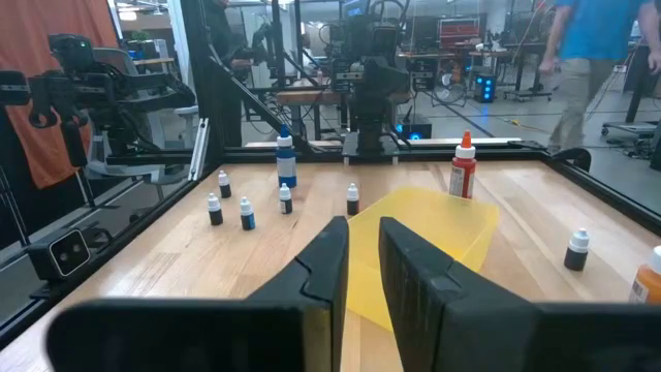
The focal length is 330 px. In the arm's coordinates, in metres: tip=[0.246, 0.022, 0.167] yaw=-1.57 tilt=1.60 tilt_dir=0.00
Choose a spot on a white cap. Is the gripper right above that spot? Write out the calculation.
White cap: at (352, 192)
Where the gripper would land: below the image
Gap right in the image ≈ 0.016 m
Gap up in the image ≈ 0.383 m
Image right, in the arm's axes = (cos(yaw), sin(yaw)) = (cos(-1.57), sin(-1.57)) = (0.001, -1.000)
Image up, in the arm's axes = (-sin(yaw), cos(yaw)) = (1.000, 0.001)
Move = gap right × image right + gap up × image up = 0.016 × (0.001, -1.000) + 0.383 × (1.000, 0.001) = (0.383, -0.016) m
Target = tip + move = (0.246, 0.022) + (0.383, -0.016) = (0.629, 0.006) m
Length of the move = √(0.383² + (-0.016)²) = 0.383 m
Lined up (within 0.02 m)? 0.383 ≥ 0.02, so no
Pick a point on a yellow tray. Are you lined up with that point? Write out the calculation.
Yellow tray: at (455, 221)
Where the gripper would land: below the image
Gap right in the image ≈ 0.135 m
Gap up in the image ≈ 0.272 m
Image right, in the arm's axes = (cos(yaw), sin(yaw)) = (cos(-1.57), sin(-1.57)) = (0.001, -1.000)
Image up, in the arm's axes = (-sin(yaw), cos(yaw)) = (1.000, 0.001)
Move = gap right × image right + gap up × image up = 0.135 × (0.001, -1.000) + 0.272 × (1.000, 0.001) = (0.272, -0.135) m
Target = tip + move = (0.246, 0.022) + (0.272, -0.135) = (0.518, -0.113) m
Length of the move = √(0.272² + (-0.135)²) = 0.304 m
Lined up (within 0.02 m)? 0.304 ≥ 0.02, so no
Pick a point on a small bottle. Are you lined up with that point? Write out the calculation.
Small bottle: at (579, 242)
Where the gripper would land: below the image
Gap right in the image ≈ 0.255 m
Gap up in the image ≈ 0.225 m
Image right, in the arm's axes = (cos(yaw), sin(yaw)) = (cos(-1.57), sin(-1.57)) = (0.001, -1.000)
Image up, in the arm's axes = (-sin(yaw), cos(yaw)) = (1.000, 0.001)
Move = gap right × image right + gap up × image up = 0.255 × (0.001, -1.000) + 0.225 × (1.000, 0.001) = (0.225, -0.255) m
Target = tip + move = (0.246, 0.022) + (0.225, -0.255) = (0.471, -0.233) m
Length of the move = √(0.225² + (-0.255)²) = 0.340 m
Lined up (within 0.02 m)? 0.340 ≥ 0.02, so no
